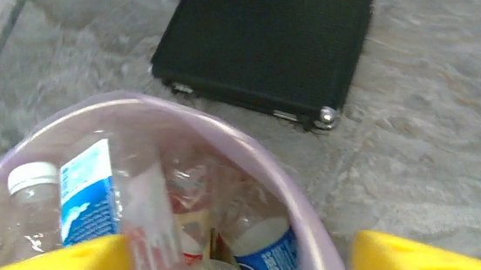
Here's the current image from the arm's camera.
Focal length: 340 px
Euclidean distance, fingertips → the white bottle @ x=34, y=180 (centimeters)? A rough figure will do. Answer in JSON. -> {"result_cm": 19}
